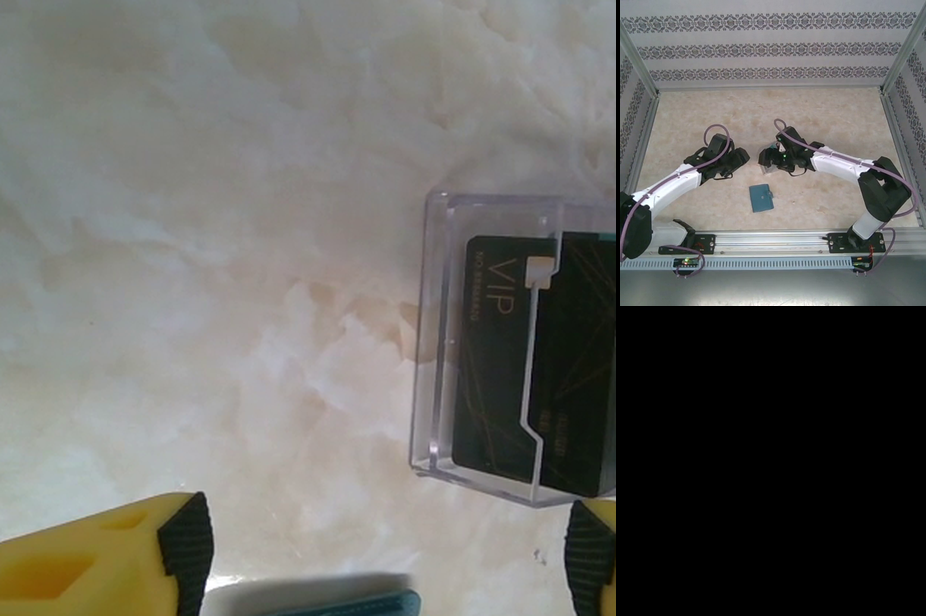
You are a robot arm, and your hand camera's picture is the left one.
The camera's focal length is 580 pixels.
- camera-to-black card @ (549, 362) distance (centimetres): 19.6
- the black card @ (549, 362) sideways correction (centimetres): 5.4 to the right
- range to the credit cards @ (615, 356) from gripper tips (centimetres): 12.0
